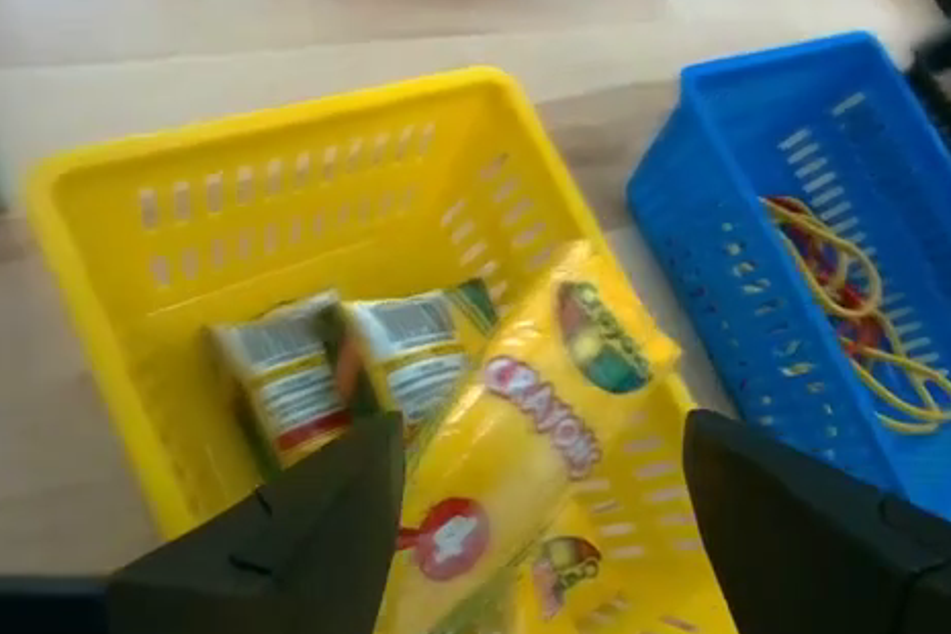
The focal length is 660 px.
<question>How far does the hand have to reach forward to get level with the crayon packets at x=526, y=426? Tell me briefly.</question>
<answer>Around 0.5 inches forward.</answer>
